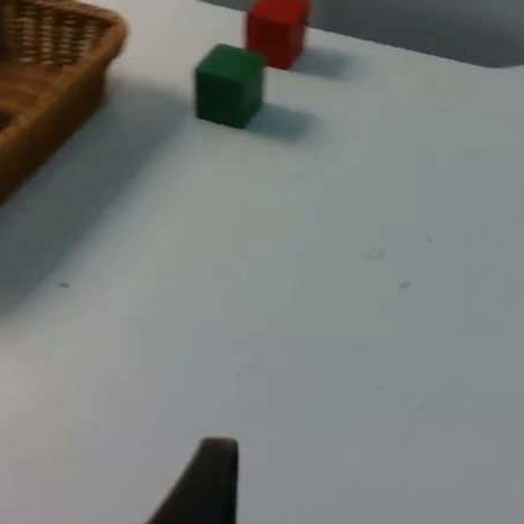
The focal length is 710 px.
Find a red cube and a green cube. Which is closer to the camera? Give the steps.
Red cube: pixel (276, 22), depth: about 69.7 cm
Green cube: pixel (229, 76), depth: about 62.7 cm
Comparison: 62.7 < 69.7
Answer: green cube
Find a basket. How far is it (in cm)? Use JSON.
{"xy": [49, 51], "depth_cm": 70.2}
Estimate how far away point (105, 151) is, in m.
0.634
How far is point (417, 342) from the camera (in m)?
0.494
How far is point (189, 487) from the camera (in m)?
0.096
